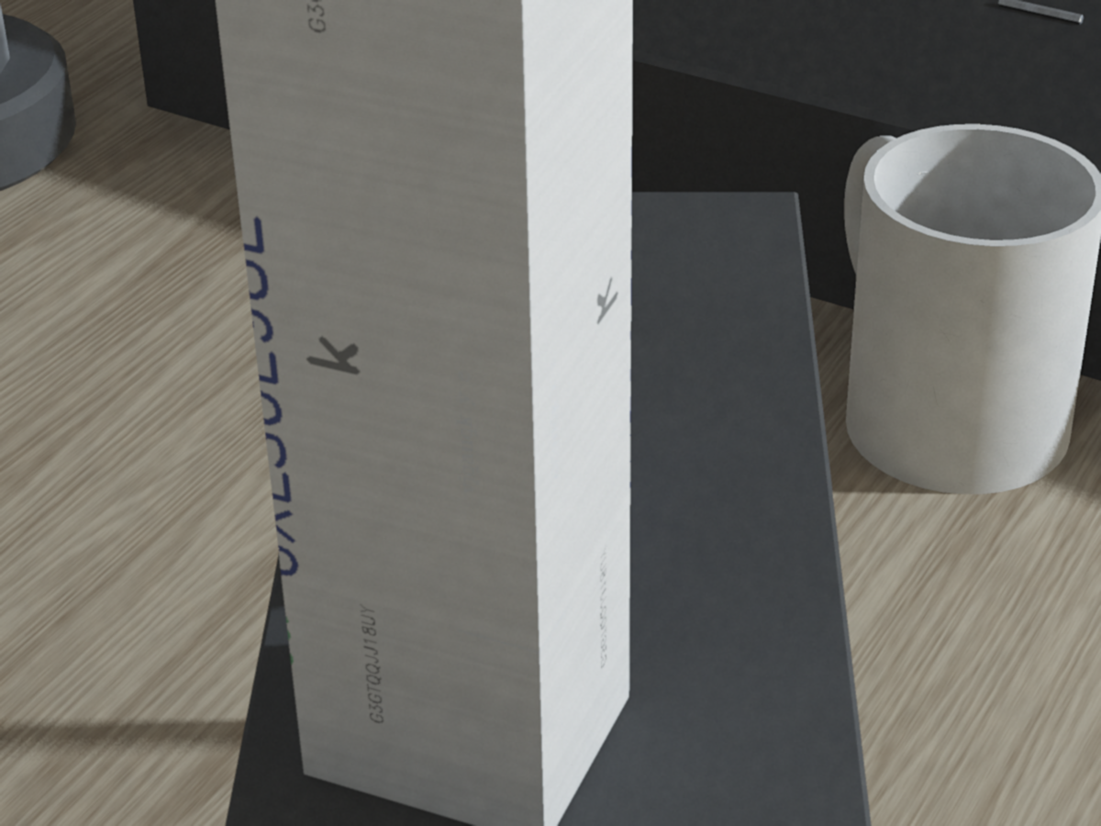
> Would the spot at pixel (604,271) be farther from the viewpoint than the mug seen at (969,308)?
[1] Yes [2] No
2
> For this image, determine the depth of the spot at pixel (561,685).
[1] 0.776 m [2] 0.362 m
2
> distance camera the spot at pixel (934,357)
[1] 2.044 m [2] 0.672 m [3] 1.172 m
2
> Which of these is closer to the viewer: the spot at pixel (75,337) or the spot at pixel (685,646)?
[1] the spot at pixel (685,646) [2] the spot at pixel (75,337)
1
> The mug seen at (969,308) and the spot at pixel (387,78): distance?
[1] 0.812 m [2] 0.388 m
2
> How far back from the lens is the spot at pixel (387,78)?
[1] 0.572 m [2] 0.081 m [3] 0.298 m [4] 0.155 m
3
> At what distance from the camera does the spot at pixel (918,103) appear?
[1] 0.896 m [2] 1.538 m
1
> If you stretched a string from the spot at pixel (604,271) straight to the spot at pixel (685,646), how long would it be?
[1] 0.047 m [2] 0.102 m [3] 0.022 m [4] 0.010 m
2
